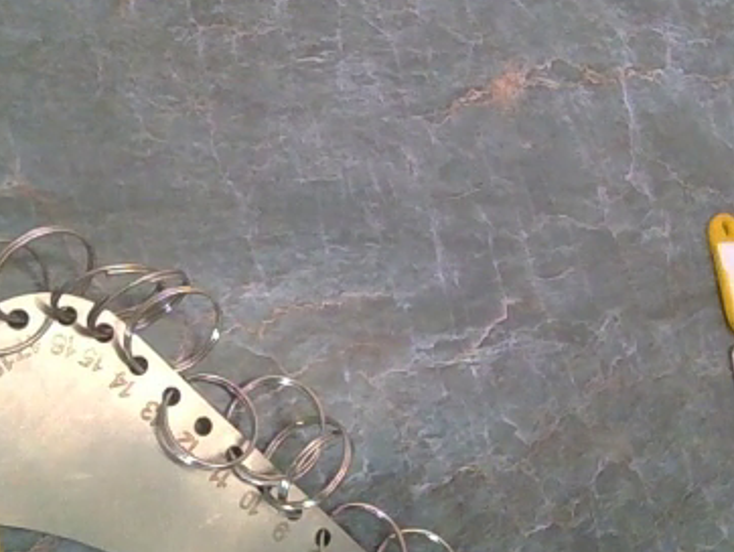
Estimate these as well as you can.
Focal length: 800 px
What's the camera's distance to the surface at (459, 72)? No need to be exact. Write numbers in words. Twenty-five centimetres
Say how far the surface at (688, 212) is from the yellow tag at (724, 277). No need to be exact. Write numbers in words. Three centimetres
